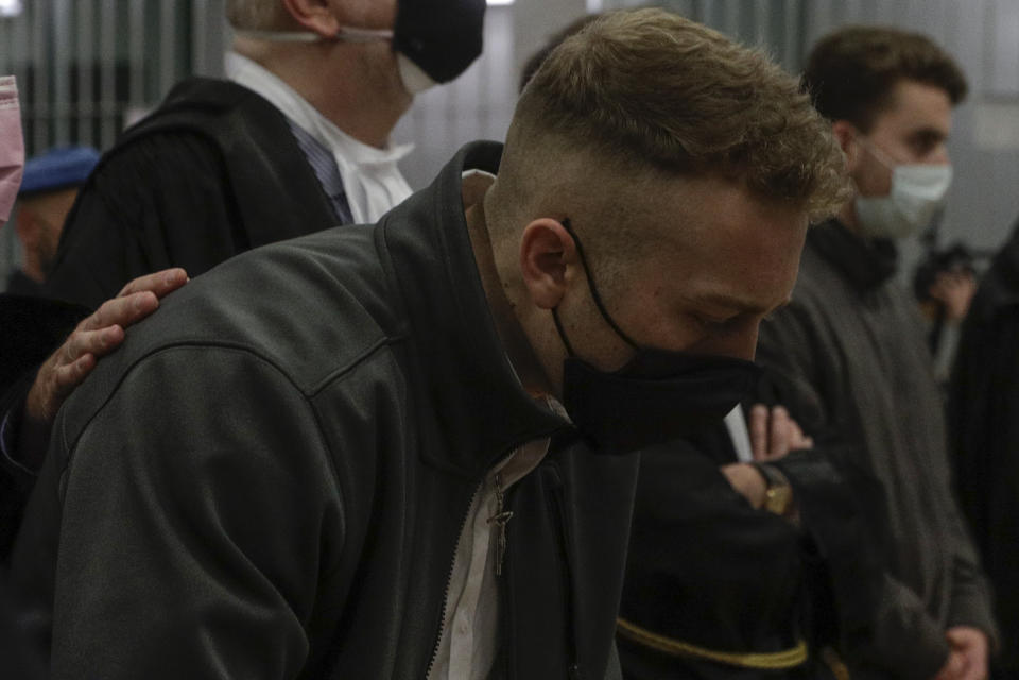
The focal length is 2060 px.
Would a ruler show the black face mask at pixel (648, 390) as wider than 0.2 m?
A. Yes
B. No

B. No

Which is the far one, the light blue face mask at pixel (903, 198) or the black face mask at pixel (648, 390)?
A. the black face mask
B. the light blue face mask

B. the light blue face mask

how far away is the blue cap at pixel (58, 169) from the black face mask at pixel (648, 390)
A. 1.06 m
B. 1.55 m

B. 1.55 m

